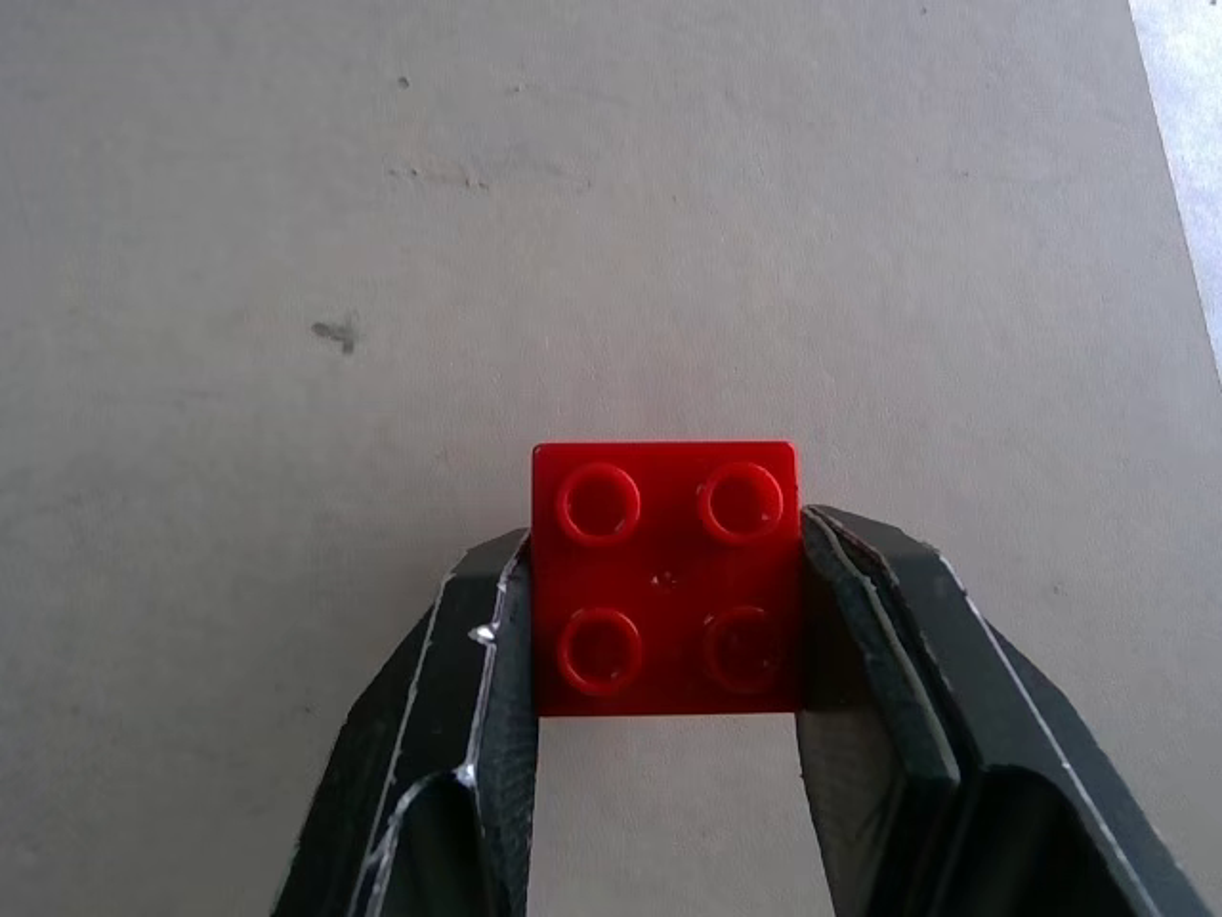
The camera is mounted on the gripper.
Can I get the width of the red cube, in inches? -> approx. 1 inch
